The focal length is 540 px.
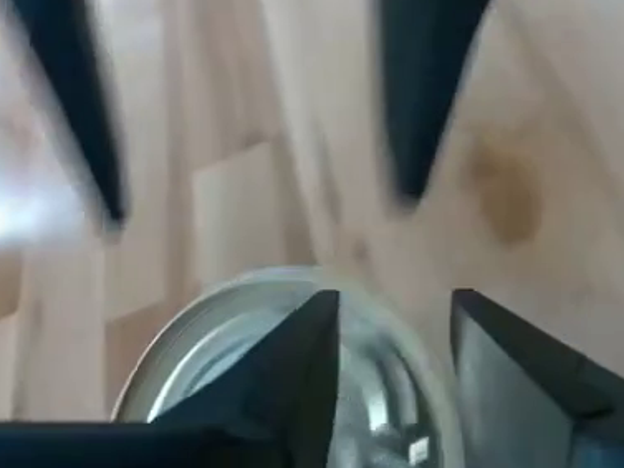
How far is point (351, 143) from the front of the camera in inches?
7.61

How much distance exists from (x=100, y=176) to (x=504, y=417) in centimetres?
8.2

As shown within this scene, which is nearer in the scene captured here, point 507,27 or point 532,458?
point 532,458

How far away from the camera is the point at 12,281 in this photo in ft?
0.79

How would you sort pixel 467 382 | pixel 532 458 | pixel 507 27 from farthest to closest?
pixel 507 27 > pixel 467 382 > pixel 532 458

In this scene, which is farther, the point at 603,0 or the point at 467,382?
the point at 603,0

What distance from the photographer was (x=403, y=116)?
0.12m

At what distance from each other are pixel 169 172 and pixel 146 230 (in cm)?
2.6

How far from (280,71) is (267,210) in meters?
0.06

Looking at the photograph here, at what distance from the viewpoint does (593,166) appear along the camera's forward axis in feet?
0.50

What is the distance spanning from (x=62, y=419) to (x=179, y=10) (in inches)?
7.50

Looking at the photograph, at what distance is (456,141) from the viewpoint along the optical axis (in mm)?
176

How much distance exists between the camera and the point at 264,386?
6.7 cm

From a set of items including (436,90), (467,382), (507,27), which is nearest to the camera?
(467,382)

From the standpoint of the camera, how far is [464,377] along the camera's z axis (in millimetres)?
95

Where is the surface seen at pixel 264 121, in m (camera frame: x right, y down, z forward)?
(-0.019, -0.045, 0.215)

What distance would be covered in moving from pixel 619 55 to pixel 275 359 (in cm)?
15.5

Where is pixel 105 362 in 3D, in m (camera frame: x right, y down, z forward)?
(-0.075, 0.047, 0.202)

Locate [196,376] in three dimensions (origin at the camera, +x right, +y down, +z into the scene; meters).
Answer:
(-0.026, 0.033, 0.126)

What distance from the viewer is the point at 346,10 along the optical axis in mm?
220

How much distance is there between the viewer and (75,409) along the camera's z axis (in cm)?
19.9

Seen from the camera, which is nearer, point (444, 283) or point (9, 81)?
point (444, 283)

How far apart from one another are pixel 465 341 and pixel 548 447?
30 millimetres
